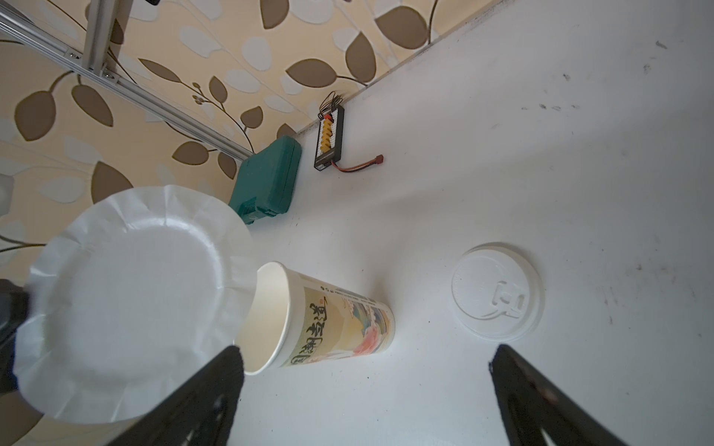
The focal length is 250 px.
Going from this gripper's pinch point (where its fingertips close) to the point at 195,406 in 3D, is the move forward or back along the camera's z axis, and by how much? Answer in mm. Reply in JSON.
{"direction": "back", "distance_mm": 23}

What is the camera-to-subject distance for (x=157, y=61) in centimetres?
59.2

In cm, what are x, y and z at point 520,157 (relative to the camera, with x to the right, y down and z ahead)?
(18.4, -6.6, 28.8)

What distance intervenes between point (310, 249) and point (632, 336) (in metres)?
0.418

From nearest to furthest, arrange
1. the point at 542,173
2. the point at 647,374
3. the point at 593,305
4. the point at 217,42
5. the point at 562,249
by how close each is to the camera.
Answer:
1. the point at 647,374
2. the point at 593,305
3. the point at 562,249
4. the point at 542,173
5. the point at 217,42

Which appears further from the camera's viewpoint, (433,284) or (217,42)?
(217,42)

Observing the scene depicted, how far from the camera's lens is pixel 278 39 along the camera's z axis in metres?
0.504

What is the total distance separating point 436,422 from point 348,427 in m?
0.120

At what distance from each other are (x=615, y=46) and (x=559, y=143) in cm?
11.1

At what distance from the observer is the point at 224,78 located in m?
0.600

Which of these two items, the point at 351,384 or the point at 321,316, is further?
the point at 351,384

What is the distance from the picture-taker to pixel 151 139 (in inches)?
28.16

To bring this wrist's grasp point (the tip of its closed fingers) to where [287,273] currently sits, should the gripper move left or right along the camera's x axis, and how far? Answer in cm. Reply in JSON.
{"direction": "left", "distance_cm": 6.4}

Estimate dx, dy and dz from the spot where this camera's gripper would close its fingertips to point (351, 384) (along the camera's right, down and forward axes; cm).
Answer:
(-1.2, 15.2, 23.5)

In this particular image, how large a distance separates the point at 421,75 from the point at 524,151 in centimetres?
23.8

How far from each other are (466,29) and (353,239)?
1.220 feet

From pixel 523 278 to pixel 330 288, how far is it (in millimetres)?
188

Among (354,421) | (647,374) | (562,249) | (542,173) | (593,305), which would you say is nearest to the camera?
(647,374)

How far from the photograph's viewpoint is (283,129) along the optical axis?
2.342 ft

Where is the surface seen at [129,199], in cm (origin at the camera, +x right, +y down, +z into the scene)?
(-16.4, -1.3, 17.7)

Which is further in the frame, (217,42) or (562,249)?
(217,42)

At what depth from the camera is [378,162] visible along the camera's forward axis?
432 mm

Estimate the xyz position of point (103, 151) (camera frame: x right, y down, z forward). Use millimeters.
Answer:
(-657, -164, 638)

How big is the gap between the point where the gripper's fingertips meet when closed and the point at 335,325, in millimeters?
149

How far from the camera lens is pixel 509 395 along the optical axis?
3.39 inches

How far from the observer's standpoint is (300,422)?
36.2 cm

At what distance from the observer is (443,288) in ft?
0.967
